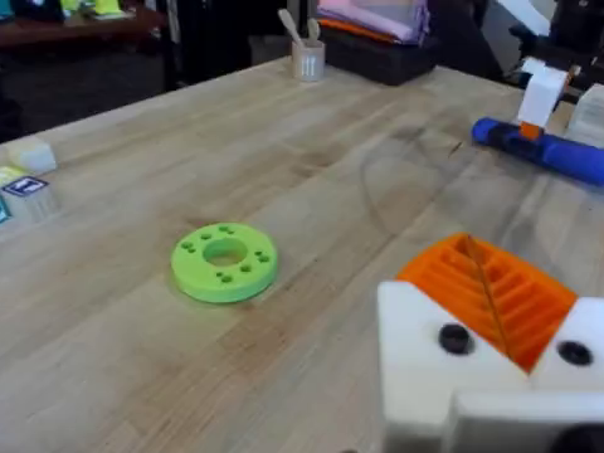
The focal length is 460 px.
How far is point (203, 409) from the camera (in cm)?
29.9
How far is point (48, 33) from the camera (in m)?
1.215
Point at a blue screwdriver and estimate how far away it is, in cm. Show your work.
Pixel: (581, 161)
Edges: (552, 169), (561, 139)
Size in pixels = √((561 − 552)² + (169 − 139)²) = 31 px
True size ≈ 4.2 cm
Depth = focal length × true size / size in pixels = 460 × 4.2 / 31 = 62.3 cm
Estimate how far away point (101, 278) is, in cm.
38.0
